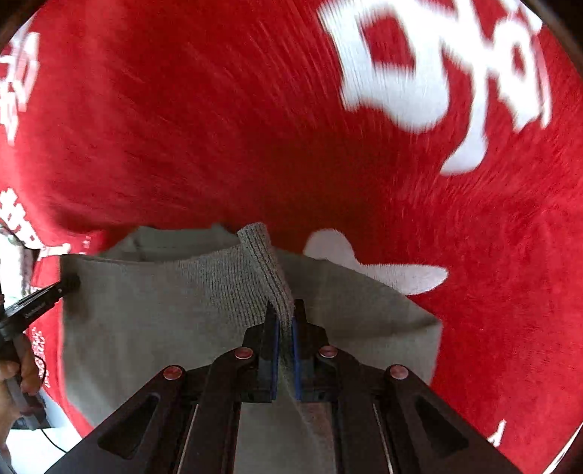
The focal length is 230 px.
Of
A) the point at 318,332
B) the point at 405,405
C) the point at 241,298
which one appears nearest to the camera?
the point at 405,405

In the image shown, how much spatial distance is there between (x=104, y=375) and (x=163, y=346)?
11.4 cm

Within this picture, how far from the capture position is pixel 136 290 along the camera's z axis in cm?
17.0

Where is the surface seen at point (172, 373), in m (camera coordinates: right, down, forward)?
(-0.038, 0.044, 0.058)

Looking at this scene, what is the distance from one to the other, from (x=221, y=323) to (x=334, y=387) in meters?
0.105

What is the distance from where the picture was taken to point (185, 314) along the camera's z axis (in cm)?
15.3

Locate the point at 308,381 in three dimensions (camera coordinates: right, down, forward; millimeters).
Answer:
(6, 46, 64)

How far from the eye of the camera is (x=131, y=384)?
14.1 cm

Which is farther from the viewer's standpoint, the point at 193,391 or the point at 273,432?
the point at 273,432

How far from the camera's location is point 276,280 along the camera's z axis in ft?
0.372

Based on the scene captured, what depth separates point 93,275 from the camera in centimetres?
18.7

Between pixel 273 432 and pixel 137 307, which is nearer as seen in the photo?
pixel 273 432

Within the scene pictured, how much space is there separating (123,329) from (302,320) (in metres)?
0.181

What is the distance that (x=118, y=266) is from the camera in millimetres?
179

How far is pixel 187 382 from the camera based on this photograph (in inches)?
2.28

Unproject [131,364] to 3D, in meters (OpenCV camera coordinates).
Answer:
(-0.145, 0.113, 0.147)

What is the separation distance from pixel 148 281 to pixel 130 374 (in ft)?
0.307

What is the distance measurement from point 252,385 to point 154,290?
14.4 cm

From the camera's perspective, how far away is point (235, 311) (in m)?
0.144

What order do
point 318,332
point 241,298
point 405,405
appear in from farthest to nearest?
point 241,298
point 318,332
point 405,405

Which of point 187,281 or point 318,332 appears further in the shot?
point 187,281

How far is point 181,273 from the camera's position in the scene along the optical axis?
16.2 cm

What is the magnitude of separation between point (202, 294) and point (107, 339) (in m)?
0.137
